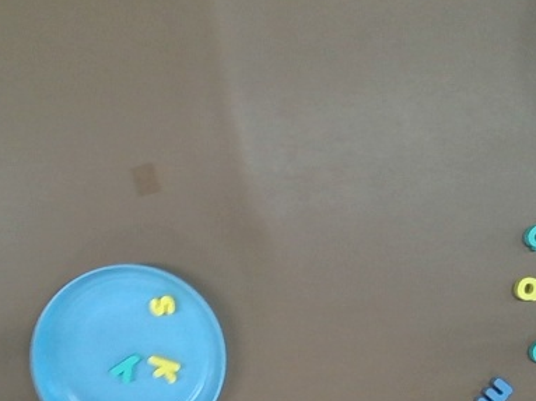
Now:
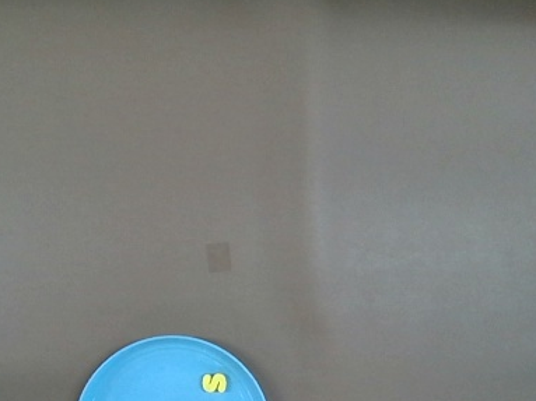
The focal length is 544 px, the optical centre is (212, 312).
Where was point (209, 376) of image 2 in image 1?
[156, 300]
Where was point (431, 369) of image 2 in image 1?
[375, 259]
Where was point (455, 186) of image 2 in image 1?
[378, 66]
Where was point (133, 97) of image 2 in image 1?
[27, 22]
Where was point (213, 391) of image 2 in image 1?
[162, 314]
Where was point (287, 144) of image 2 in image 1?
[197, 48]
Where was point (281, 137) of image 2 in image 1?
[190, 41]
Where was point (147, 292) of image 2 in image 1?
[80, 226]
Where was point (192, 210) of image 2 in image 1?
[110, 134]
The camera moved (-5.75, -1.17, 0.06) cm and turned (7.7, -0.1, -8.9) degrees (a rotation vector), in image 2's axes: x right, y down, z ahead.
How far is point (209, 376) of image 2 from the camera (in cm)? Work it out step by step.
Same point in image 1: (156, 300)
Lens distortion: small
Corrected for the turn = (156, 300) rotated by (-7.7, 0.1, 8.9) degrees = (154, 365)
Disparity in x = 154 - 209 = -55 px
Pixels from centre = 154 - 212 = -58 px
Depth = (focal length * move right - pixels from centre * move ahead) / disparity = (544 * (-5.75) - (-58) * 0.06) / (-55) = (-3128 - (-3.48)) / (-55) = -3124.52 / (-55) = 56.8 cm
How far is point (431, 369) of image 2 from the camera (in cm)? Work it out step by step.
Same point in image 1: (375, 259)
Lens distortion: small
Corrected for the turn = (375, 259) rotated by (-7.7, 0.1, 8.9) degrees = (376, 358)
Disparity in x = 376 - 431 = -55 px
Pixels from centre = 376 - 212 = 164 px
Depth = (focal length * move right - pixels from centre * move ahead) / disparity = (544 * (-5.75) - 164 * 0.06) / (-55) = (-3128 - 9.84) / (-55) = -3137.84 / (-55) = 57.1 cm
